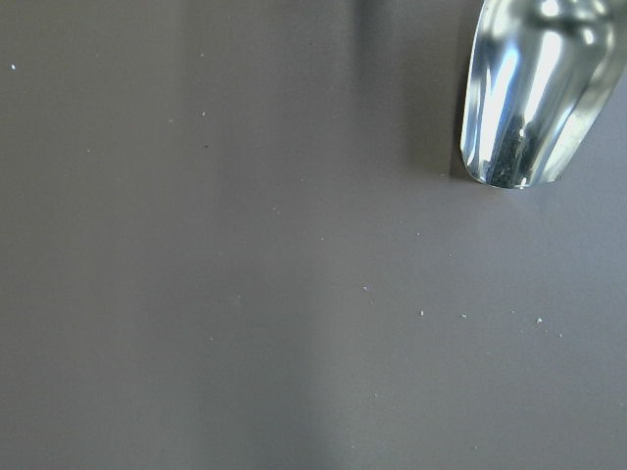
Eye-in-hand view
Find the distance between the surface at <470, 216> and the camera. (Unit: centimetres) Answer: ~31.7 centimetres.
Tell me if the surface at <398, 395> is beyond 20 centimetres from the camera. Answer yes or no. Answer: Yes.
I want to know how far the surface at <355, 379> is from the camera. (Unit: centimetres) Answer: ~32.0 centimetres.
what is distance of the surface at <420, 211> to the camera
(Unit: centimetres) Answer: ~31.9 centimetres.
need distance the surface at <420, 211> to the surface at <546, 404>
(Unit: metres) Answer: ~0.160 metres.
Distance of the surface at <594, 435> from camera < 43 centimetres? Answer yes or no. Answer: Yes.
